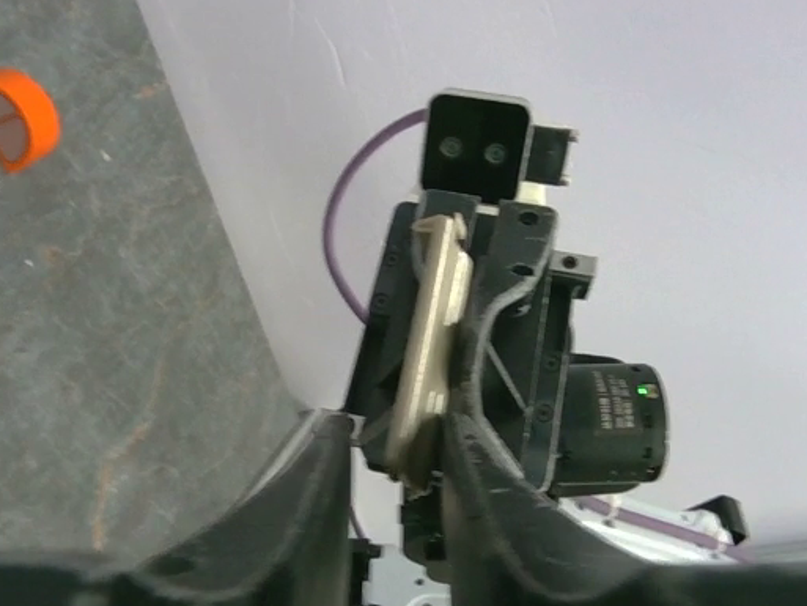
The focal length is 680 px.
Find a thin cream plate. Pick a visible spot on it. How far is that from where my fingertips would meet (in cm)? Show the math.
Where the fingertips would meet: pixel (395, 427), depth ≈ 14.9 cm
Thin cream plate: pixel (427, 340), depth ≈ 14.3 cm
Ahead = object depth - fingertip depth = 14.3 - 14.9 = -0.6 cm
Right of the fingertips ≈ 0.7 cm
Down from the fingertips ≈ -1.9 cm
Total distance = √(ahead² + right² + down²) = √((-0.6)² + 0.7² + (-1.9)²) = 2.1 cm
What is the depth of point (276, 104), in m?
0.708
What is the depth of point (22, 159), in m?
0.457
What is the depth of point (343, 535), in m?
0.124
